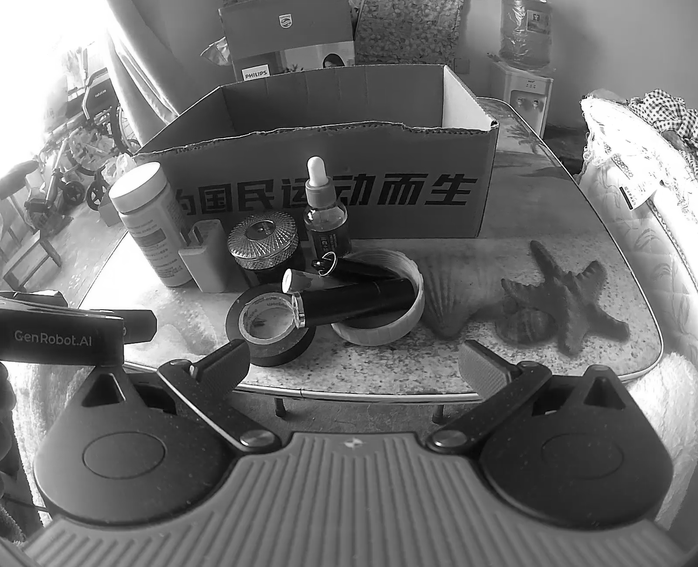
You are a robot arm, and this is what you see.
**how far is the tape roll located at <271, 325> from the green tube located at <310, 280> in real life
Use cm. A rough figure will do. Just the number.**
6

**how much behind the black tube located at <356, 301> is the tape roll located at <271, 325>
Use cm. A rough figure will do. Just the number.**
4

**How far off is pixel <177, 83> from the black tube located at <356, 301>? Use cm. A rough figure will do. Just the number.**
144

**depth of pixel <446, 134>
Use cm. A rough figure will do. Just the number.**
21

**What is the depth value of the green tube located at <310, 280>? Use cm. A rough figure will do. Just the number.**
21

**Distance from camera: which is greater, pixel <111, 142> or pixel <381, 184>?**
pixel <111, 142>

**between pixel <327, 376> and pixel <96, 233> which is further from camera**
pixel <96, 233>

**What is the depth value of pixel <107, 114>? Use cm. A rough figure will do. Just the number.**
125

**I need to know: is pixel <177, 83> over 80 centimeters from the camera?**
Yep.

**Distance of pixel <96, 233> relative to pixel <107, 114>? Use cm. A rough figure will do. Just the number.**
67

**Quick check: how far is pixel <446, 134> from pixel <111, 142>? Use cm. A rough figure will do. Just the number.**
191

